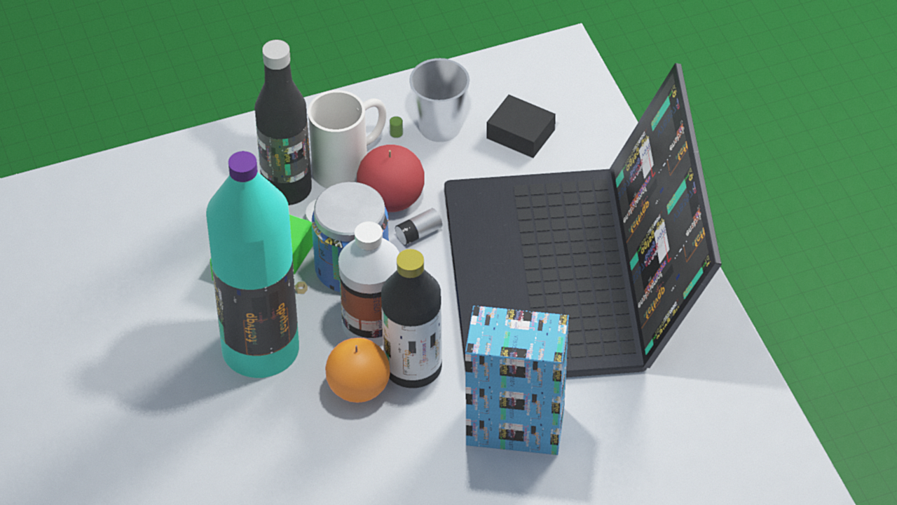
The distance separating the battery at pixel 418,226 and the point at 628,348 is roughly 0.29 m.
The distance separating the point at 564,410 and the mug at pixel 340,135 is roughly 0.43 m.
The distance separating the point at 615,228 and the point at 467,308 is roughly 0.21 m.
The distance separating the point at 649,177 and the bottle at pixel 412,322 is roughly 0.36 m.
